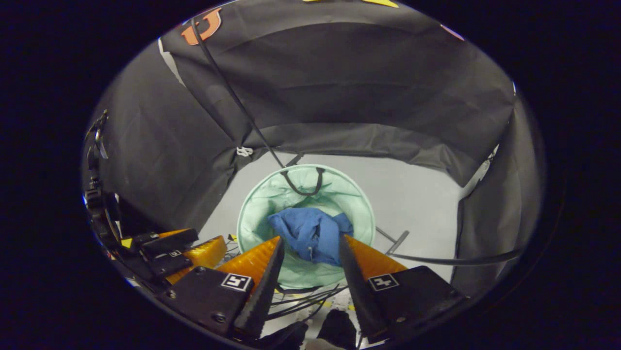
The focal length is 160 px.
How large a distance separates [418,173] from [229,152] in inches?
47.74

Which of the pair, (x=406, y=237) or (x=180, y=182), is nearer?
(x=406, y=237)

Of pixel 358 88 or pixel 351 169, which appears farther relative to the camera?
pixel 351 169

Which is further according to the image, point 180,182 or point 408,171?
point 180,182

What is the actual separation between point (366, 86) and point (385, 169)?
519mm

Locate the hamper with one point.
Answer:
(257, 214)

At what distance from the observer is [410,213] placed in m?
0.646

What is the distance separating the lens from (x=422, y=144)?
27.78 inches

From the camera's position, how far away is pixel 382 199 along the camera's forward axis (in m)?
0.736

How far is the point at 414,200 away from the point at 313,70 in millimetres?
820

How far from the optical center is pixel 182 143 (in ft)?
2.421

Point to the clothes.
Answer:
(310, 233)

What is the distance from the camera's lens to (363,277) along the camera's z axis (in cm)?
7.8

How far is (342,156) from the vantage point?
929mm

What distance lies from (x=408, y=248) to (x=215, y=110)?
1.241 m

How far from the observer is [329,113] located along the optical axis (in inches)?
27.19

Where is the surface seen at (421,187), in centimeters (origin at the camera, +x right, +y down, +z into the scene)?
(59.1, 5.5, 68.6)

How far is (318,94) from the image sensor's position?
0.580m

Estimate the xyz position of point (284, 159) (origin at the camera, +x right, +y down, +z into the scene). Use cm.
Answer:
(-18.3, -15.1, 103.5)
